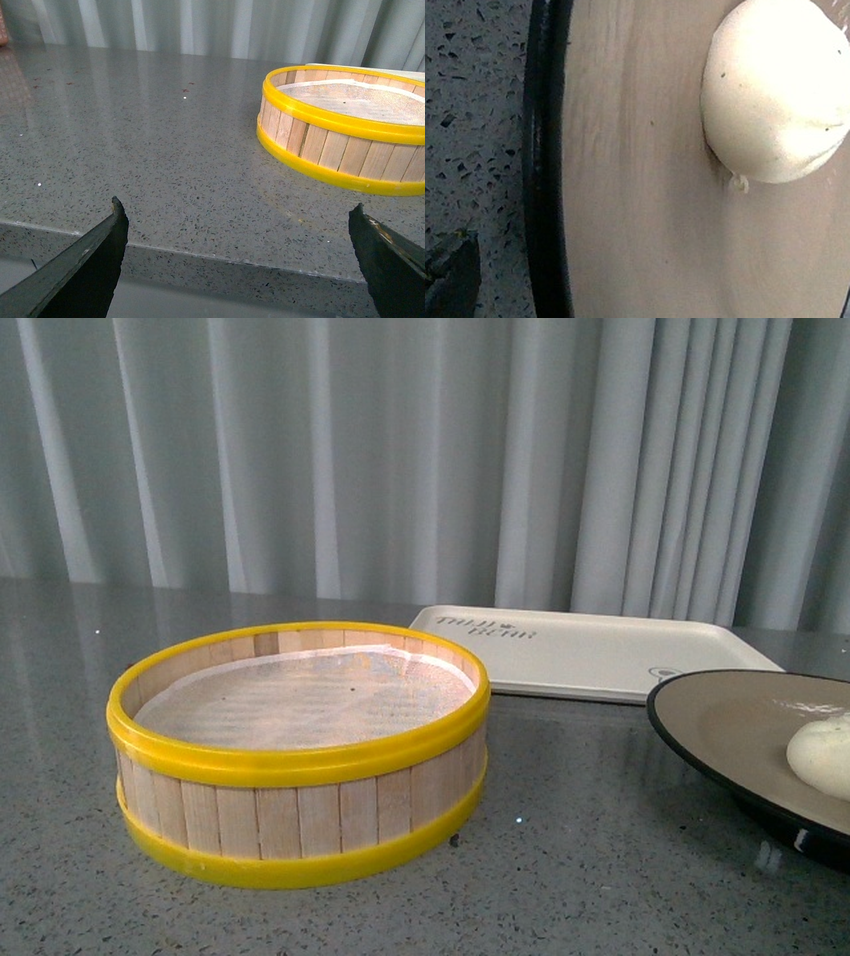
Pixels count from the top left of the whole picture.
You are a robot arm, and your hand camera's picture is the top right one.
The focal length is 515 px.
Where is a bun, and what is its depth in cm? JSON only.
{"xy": [779, 89], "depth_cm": 13.3}
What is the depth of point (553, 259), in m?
0.067
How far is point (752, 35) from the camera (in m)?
0.138
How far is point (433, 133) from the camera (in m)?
0.106
